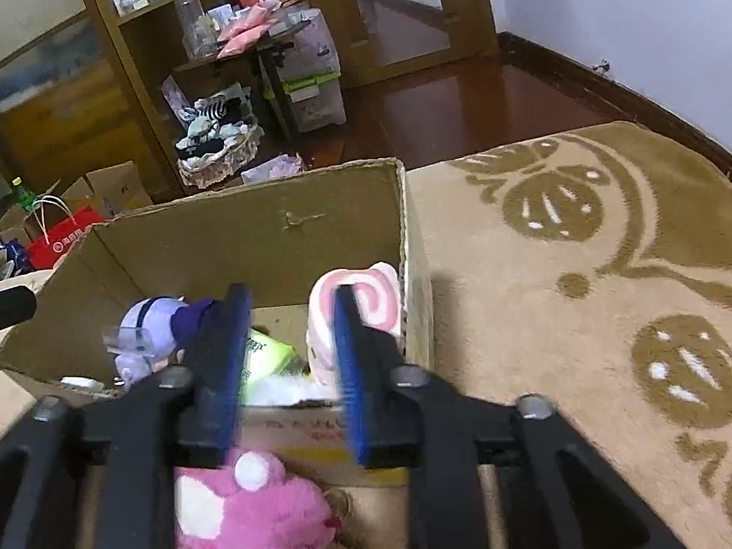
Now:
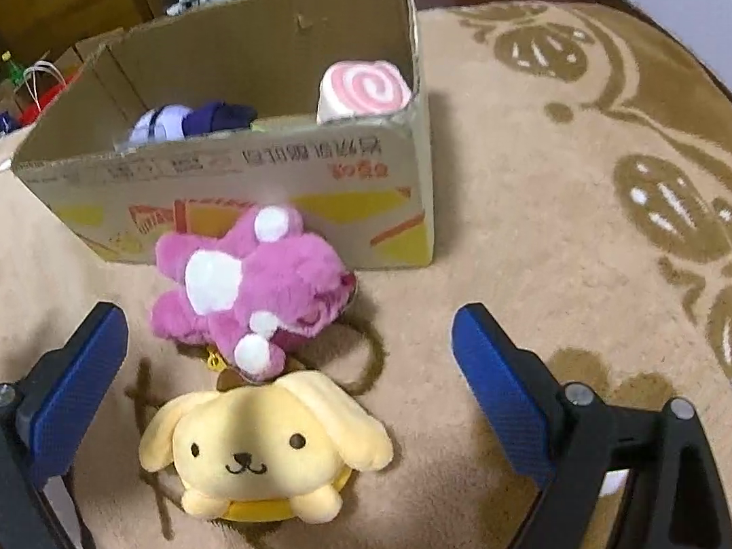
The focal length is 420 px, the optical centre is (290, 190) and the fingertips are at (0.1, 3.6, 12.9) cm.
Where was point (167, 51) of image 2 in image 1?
[158, 239]
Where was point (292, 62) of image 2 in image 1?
[284, 257]
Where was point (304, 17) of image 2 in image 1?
[293, 214]
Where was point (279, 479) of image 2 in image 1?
out of view
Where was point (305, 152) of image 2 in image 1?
[280, 425]
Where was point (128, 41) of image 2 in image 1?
[117, 226]
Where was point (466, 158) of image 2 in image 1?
[474, 359]
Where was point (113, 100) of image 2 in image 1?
[104, 287]
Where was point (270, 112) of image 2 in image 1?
[265, 303]
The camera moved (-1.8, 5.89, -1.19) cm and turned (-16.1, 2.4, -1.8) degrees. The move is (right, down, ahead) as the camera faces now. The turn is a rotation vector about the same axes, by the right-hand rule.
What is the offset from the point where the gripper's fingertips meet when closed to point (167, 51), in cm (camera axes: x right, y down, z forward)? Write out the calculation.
Same point in image 1: (158, 239)
Lens distortion: too large to triangulate
Estimated depth: about 30.8 cm
Right of the camera: about -9.7 cm
Down from the camera: about -10.9 cm
Offset = (right, down, depth) - fingertips = (-9.7, -10.9, 30.8) - (0.1, 3.6, 12.9) = (-9.8, -14.5, 17.9) cm
Is that point where the fingertips would close? no
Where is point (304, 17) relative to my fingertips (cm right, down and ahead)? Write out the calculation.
Same point in image 1: (293, 214)
Lens distortion: too large to triangulate
Estimated depth: about 26.8 cm
Right of the camera: about 1.0 cm
Down from the camera: about -11.7 cm
Offset = (right, down, depth) - fingertips = (1.0, -11.7, 26.8) - (0.1, 3.6, 12.9) = (0.9, -15.3, 13.9) cm
Is that point where the fingertips would close? no
